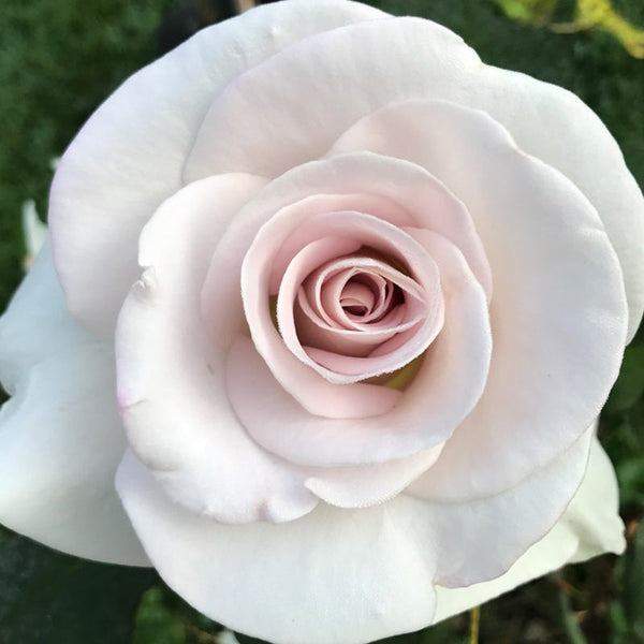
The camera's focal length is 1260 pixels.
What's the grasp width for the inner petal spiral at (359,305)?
2.6 cm

